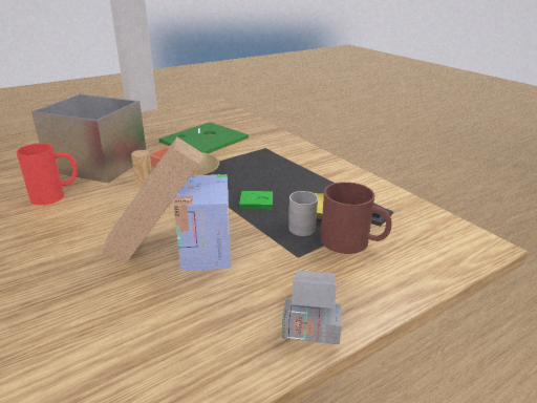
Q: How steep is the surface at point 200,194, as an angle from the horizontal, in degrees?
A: 0
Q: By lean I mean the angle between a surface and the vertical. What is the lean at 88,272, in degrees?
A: 90
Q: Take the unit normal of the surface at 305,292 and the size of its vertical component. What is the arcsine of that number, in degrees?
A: 30
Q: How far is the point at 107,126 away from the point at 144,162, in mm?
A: 115
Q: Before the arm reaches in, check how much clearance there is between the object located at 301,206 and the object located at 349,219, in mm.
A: 14
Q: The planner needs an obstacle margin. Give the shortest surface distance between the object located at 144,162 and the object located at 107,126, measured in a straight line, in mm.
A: 61
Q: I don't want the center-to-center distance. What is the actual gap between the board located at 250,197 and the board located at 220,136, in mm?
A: 236
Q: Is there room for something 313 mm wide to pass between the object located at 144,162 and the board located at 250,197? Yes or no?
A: no
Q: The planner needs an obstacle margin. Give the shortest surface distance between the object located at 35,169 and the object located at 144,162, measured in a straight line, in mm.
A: 113
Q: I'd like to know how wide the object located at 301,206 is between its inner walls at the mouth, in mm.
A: 48
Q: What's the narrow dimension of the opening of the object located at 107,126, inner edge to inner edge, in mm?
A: 144
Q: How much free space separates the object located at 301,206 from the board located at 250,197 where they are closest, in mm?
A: 68
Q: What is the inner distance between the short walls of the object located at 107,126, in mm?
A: 163
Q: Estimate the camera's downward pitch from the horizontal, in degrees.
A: 29
